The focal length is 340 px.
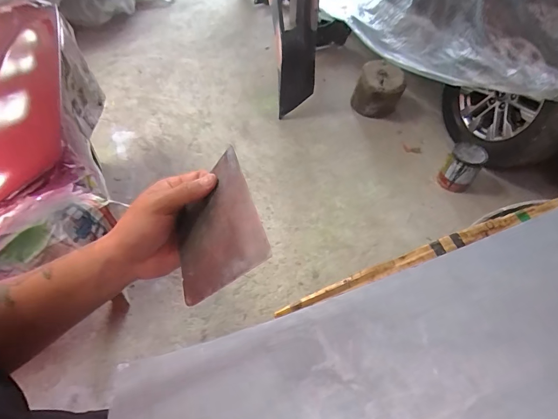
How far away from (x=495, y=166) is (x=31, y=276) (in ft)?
6.37

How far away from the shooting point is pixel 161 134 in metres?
1.92

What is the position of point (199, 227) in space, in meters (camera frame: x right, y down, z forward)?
(-0.074, 0.016, 0.321)

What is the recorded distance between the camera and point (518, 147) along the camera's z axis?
1.64 m

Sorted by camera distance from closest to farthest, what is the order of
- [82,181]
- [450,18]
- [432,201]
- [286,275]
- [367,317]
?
1. [367,317]
2. [82,181]
3. [286,275]
4. [432,201]
5. [450,18]

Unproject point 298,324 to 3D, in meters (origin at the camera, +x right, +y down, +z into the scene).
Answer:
(0.025, 0.151, 0.452)

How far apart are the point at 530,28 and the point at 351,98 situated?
36.54 inches

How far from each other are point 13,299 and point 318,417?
0.29 m

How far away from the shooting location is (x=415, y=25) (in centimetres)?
213.7

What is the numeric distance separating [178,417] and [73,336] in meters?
1.17

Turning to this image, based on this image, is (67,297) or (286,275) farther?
(286,275)

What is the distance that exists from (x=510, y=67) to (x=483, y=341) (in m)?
1.73

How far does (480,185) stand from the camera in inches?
68.61

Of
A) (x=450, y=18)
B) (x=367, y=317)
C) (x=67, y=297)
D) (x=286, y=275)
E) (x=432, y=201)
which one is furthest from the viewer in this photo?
(x=450, y=18)

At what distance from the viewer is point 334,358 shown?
357 mm

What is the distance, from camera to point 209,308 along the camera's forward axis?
4.289 ft

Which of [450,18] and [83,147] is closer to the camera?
[83,147]

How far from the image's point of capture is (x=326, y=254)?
1659 mm

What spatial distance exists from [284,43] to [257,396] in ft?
5.84

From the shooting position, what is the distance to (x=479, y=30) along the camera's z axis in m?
1.75

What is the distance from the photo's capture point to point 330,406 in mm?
296

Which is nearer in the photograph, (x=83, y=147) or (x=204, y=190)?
(x=204, y=190)

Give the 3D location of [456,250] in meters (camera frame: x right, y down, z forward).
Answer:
(0.269, 0.062, 0.521)
